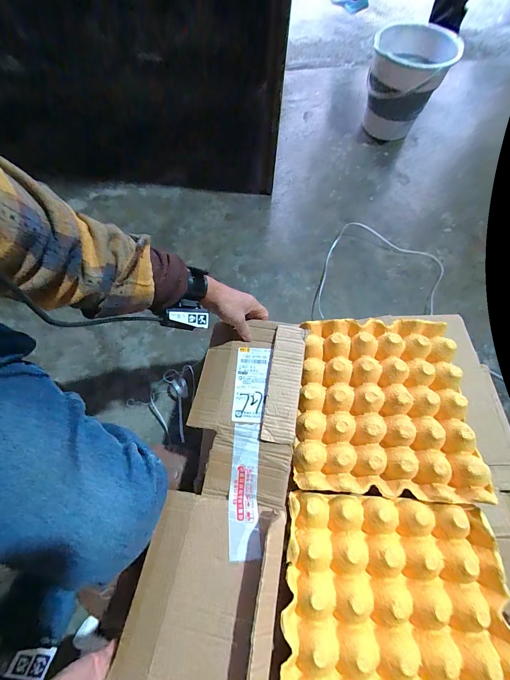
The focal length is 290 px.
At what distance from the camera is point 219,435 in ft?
1.58

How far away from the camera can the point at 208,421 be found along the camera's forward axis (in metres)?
0.49

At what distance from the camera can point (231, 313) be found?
474mm

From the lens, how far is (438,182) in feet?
3.35

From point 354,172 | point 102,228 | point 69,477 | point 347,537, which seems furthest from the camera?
point 354,172

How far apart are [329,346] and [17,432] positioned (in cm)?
45.3

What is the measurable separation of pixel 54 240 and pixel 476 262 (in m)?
1.07

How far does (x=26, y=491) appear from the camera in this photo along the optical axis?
0.21 meters

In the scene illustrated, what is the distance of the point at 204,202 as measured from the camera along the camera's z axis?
3.197 feet

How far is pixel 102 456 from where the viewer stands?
0.24m

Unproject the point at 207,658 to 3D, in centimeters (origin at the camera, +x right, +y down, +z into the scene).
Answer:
(-5.4, 36.1, 32.7)

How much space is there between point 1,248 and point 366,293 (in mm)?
818

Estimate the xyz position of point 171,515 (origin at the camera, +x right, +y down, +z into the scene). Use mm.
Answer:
(-123, 259, 425)

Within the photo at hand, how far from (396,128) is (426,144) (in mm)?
137

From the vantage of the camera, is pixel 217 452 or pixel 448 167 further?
pixel 448 167

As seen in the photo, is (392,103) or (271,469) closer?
(271,469)

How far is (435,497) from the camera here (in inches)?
16.89

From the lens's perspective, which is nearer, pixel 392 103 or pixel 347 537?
pixel 347 537

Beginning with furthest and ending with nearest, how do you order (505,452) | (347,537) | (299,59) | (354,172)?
(299,59)
(354,172)
(505,452)
(347,537)

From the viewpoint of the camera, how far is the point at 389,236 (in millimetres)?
928

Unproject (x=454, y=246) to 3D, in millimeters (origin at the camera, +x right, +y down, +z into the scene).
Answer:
(634, -298, 917)

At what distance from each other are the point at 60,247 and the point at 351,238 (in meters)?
0.86

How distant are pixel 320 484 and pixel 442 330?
14.10 inches
